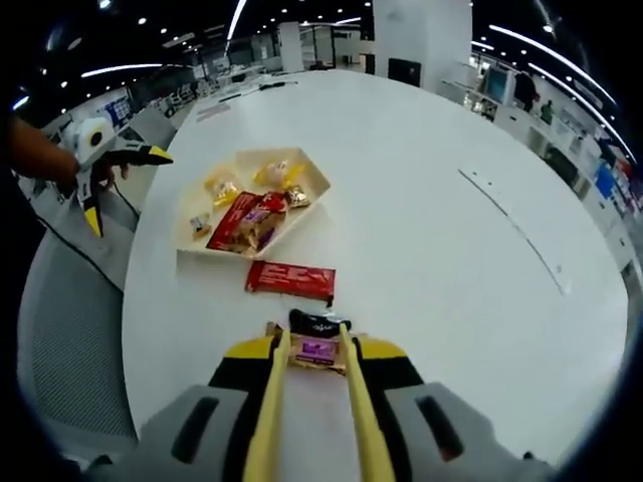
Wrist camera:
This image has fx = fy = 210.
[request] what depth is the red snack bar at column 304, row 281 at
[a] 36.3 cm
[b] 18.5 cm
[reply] b
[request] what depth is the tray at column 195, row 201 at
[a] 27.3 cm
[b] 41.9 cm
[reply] a
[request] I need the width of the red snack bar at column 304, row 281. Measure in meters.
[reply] 0.026 m
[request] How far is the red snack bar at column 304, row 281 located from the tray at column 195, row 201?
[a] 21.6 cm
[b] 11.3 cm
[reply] a
